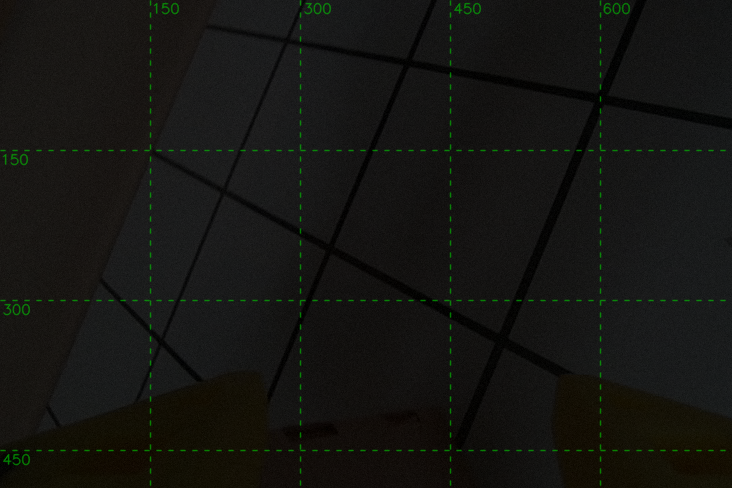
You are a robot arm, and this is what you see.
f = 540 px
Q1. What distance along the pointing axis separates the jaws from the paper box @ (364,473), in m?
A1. About 0.033 meters

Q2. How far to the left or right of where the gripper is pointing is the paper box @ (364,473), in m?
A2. 0.012 meters to the left

